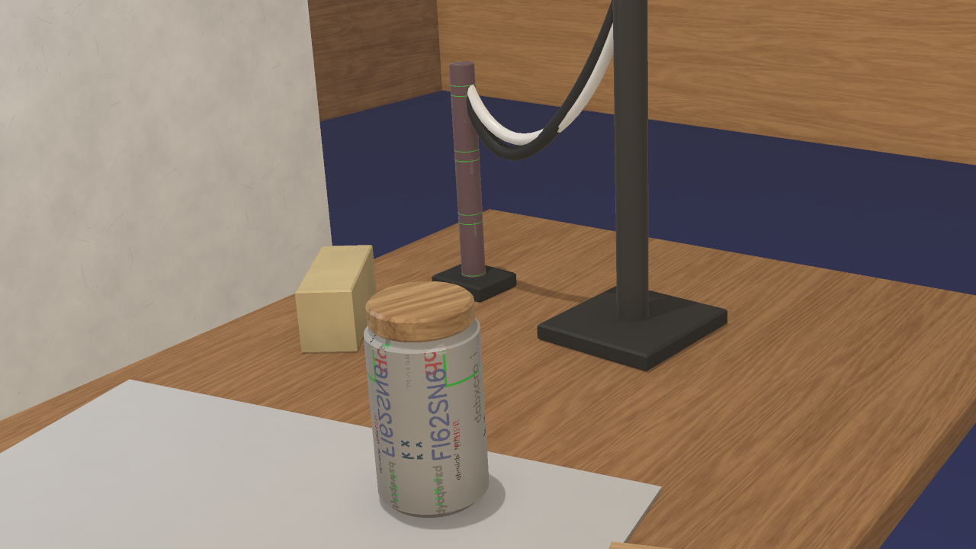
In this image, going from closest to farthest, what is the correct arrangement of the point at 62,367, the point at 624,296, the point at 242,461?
the point at 242,461
the point at 624,296
the point at 62,367

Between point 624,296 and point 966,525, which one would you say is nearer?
point 624,296

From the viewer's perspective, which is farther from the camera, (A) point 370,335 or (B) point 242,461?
(B) point 242,461

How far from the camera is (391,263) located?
1.19m

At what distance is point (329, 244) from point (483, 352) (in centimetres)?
61.8

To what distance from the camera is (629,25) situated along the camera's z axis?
35.23 inches

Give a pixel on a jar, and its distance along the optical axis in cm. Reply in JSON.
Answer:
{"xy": [426, 398], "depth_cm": 69.9}

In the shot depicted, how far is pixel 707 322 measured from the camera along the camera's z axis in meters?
0.98

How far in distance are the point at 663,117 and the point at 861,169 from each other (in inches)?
37.87

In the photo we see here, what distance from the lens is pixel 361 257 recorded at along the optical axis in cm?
104.1

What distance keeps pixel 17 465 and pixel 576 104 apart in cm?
50.2

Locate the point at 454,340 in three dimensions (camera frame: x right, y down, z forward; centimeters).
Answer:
(-2.0, 3.9, 69.7)

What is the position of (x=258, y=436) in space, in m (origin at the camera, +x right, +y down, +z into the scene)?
(-0.165, 0.116, 0.847)

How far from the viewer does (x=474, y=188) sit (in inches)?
42.08

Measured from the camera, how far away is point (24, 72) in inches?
45.75

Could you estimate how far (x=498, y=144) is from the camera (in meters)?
1.03

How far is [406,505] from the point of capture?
0.73 meters

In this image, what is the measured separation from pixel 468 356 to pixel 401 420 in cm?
5.6
